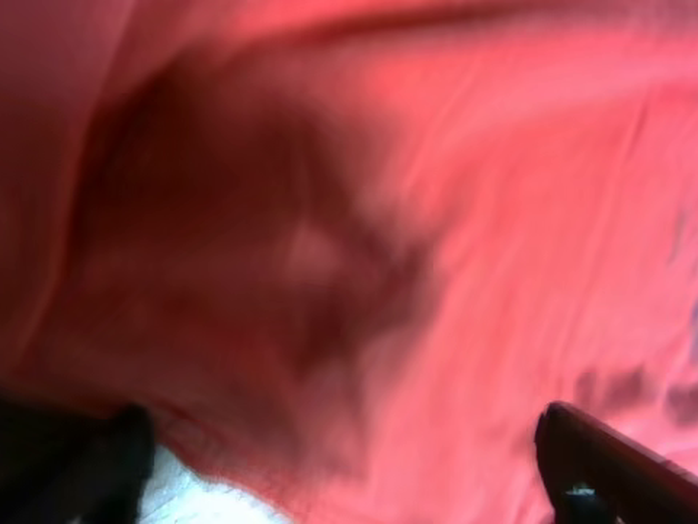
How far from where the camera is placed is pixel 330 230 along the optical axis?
11.5 cm

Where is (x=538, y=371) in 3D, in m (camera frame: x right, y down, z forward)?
(0.063, 0.036, 0.157)

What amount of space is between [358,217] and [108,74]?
0.06 m

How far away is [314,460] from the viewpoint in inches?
4.67

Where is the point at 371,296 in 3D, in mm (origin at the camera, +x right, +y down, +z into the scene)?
(6, 9, 123)

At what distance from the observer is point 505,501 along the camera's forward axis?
0.15 meters

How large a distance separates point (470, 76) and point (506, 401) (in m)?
0.10

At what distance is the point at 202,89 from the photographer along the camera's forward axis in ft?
0.32

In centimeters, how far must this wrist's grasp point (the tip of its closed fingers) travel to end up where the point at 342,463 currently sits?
3.3

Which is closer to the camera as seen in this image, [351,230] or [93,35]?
[93,35]

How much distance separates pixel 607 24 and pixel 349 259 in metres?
0.12

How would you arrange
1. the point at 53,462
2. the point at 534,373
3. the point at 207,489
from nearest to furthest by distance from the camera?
the point at 53,462 < the point at 207,489 < the point at 534,373

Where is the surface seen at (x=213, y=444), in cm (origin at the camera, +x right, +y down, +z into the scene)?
(-3.1, 4.1, 10.6)

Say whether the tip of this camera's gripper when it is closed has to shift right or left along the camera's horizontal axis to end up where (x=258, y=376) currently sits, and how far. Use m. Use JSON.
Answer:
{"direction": "left", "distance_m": 0.019}

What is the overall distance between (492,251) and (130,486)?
0.360 feet

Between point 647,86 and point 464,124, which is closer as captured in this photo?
point 464,124

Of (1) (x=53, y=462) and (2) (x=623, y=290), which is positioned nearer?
(1) (x=53, y=462)

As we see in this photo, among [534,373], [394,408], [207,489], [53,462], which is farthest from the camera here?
[534,373]

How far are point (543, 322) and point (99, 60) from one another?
5.59 inches

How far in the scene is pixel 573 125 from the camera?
6.09 inches

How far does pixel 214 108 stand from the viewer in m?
0.10

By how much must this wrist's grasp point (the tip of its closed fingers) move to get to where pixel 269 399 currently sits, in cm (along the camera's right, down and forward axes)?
(-1.7, -0.1, 1.6)

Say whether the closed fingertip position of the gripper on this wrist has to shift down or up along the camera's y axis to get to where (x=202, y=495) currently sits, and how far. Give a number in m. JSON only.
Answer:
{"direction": "down", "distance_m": 0.019}

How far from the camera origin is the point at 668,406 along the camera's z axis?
0.20 metres

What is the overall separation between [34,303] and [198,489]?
5.3 centimetres

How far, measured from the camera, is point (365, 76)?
116mm

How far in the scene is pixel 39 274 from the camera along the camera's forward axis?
3.42 inches
